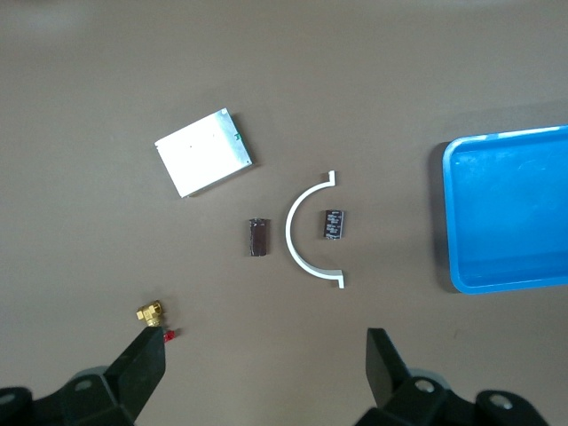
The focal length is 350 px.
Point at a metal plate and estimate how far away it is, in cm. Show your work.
Position in the image: (204, 153)
Edge pixels: (167, 171), (240, 135)
Size in the image = √((240 − 167)² + (171 − 135)²) = 81 px
Physical size ≈ 13.1 cm
Distance from the camera = focal length × physical size ÷ size in the image = 350 × 13.1 ÷ 81 = 56.6 cm
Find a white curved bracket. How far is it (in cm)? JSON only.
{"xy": [328, 274], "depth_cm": 58.6}
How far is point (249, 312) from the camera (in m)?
0.618
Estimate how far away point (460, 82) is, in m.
0.574
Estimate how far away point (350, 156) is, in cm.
58.9
